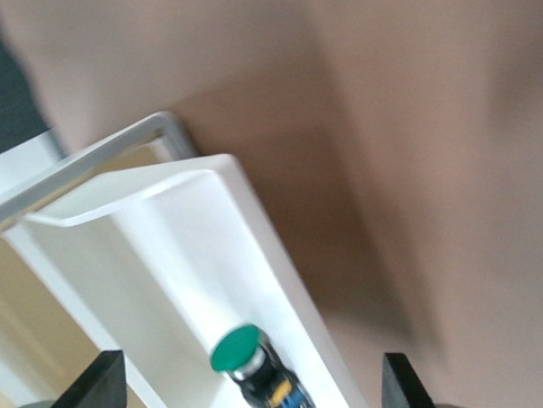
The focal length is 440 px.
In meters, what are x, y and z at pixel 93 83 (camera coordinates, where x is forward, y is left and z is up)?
(0.490, 0.198, 0.134)

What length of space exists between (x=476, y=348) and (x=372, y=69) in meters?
0.18

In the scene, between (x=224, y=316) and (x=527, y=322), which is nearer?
(x=527, y=322)

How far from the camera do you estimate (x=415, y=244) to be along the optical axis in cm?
25.5

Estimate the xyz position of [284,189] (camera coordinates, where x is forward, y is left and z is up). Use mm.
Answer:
(326, -10, 11)

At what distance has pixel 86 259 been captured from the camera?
35.4 centimetres

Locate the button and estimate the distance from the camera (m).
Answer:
[256,369], 0.300 m

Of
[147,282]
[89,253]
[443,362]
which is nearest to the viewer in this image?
[443,362]

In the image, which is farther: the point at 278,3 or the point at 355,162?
the point at 355,162

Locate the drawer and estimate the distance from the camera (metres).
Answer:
(245,263), 0.286 metres

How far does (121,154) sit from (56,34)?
23.1 centimetres

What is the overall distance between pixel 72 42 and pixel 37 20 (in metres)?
0.08

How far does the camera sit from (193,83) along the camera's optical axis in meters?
0.34

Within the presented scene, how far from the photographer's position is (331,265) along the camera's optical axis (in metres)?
0.34

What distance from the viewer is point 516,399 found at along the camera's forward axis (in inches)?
10.42

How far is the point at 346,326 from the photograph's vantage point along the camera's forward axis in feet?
1.23

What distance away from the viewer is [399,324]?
1.031 ft

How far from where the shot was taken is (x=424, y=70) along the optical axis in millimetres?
189

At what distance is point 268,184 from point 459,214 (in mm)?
157
